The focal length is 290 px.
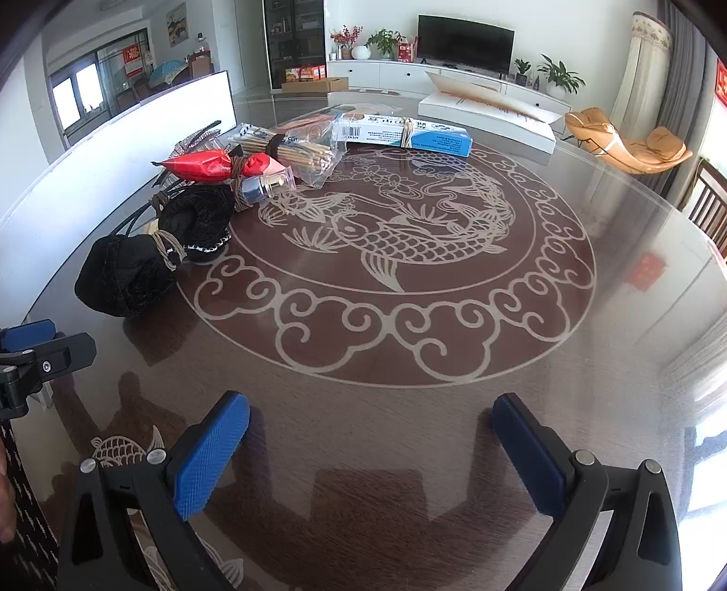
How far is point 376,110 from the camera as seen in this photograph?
0.32 m

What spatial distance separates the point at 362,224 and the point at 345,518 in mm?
163

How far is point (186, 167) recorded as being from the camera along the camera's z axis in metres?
0.17

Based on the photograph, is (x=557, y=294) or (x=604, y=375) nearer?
(x=604, y=375)

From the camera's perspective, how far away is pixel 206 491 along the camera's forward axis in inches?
2.43

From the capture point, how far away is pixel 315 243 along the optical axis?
0.17 metres

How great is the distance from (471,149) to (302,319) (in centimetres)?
26.7

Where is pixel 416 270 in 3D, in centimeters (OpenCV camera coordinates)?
(2.9, -1.4, 15.7)

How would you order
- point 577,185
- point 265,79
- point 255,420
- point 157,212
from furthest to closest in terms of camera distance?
point 265,79 → point 577,185 → point 157,212 → point 255,420

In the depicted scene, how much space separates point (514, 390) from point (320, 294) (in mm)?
106

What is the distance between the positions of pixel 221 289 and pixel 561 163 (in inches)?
15.91

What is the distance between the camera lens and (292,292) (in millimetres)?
149

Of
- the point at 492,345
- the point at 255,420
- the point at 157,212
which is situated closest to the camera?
the point at 255,420

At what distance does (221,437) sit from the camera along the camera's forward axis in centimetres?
8.1

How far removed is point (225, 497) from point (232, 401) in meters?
0.04

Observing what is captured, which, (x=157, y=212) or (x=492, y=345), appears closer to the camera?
(x=492, y=345)

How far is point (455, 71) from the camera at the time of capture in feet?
6.42

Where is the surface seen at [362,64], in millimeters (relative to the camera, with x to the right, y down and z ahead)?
(-22, -2368, 2249)

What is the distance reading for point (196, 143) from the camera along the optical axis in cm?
19.7

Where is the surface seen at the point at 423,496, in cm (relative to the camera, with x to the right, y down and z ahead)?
(2.2, 7.5, 8.7)

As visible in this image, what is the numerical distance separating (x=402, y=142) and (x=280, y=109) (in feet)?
0.97

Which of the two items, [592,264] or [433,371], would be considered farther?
[592,264]

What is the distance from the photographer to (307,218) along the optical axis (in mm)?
190
